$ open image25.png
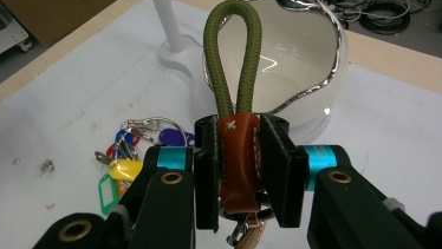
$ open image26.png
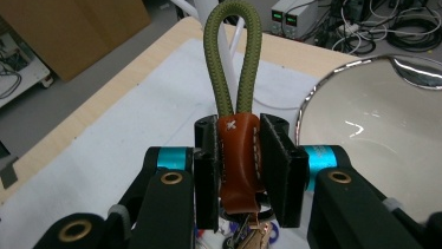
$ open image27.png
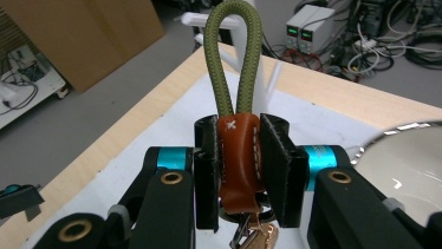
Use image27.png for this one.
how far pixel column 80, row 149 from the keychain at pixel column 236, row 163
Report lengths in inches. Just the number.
59.3
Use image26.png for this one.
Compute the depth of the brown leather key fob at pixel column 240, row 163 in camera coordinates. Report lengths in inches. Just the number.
3.5
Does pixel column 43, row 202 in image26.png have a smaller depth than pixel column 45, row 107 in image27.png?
yes
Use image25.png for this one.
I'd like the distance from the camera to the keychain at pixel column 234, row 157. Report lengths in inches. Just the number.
3.5
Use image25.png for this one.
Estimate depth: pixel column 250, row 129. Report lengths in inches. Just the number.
3.7
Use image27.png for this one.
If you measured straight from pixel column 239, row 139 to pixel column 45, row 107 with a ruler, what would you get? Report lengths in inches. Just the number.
79.0
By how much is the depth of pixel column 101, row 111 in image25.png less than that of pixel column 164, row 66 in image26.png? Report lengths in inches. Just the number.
3.5
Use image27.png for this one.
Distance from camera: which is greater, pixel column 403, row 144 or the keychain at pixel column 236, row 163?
pixel column 403, row 144
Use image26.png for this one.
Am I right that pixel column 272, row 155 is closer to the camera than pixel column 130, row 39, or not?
yes
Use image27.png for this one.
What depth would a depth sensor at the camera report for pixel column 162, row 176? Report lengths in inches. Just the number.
2.7
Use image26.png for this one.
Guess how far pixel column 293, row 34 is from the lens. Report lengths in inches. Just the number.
54.1
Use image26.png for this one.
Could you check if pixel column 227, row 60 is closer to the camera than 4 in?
no
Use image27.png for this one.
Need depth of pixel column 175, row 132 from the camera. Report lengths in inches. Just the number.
15.3
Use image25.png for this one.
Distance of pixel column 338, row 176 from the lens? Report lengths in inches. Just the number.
2.7
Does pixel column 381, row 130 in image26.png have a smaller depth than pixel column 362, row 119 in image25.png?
yes
